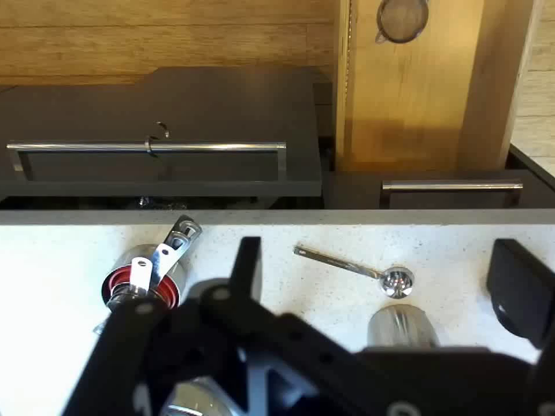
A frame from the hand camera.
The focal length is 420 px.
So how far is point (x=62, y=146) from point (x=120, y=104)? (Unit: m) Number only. 0.305
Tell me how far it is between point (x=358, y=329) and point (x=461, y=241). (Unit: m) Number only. 0.171
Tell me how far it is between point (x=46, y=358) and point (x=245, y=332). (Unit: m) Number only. 0.604
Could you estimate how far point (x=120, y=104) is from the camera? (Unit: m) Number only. 0.812
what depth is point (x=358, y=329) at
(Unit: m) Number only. 0.535
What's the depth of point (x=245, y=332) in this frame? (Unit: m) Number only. 0.095
